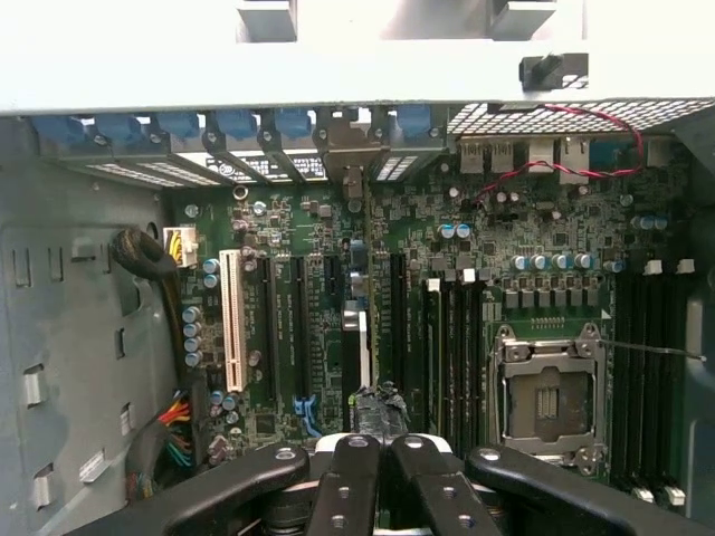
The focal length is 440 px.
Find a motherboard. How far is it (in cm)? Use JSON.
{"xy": [436, 298], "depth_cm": 25.4}
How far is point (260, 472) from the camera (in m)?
0.092
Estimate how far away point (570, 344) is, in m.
0.278
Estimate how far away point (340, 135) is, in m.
0.161
